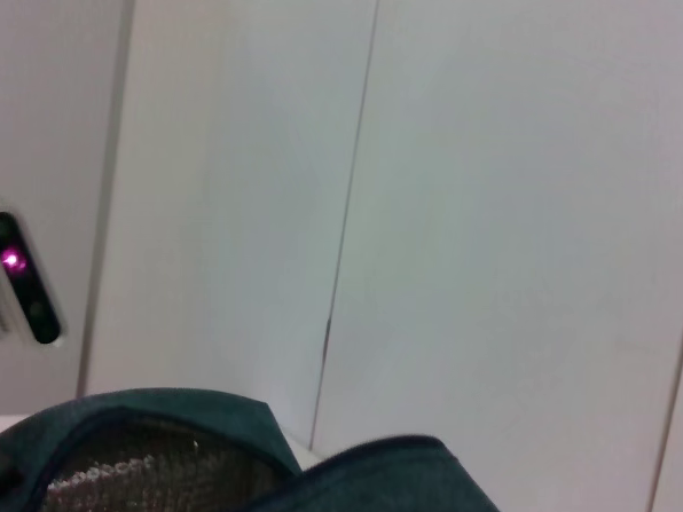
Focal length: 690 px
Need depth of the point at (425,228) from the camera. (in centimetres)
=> 59.9 centimetres
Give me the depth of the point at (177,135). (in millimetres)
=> 1070 millimetres
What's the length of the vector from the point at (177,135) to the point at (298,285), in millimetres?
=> 432 millimetres
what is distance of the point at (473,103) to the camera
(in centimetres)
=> 56.4 centimetres
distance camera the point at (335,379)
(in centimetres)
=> 69.3 centimetres
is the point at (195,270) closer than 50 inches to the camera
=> yep
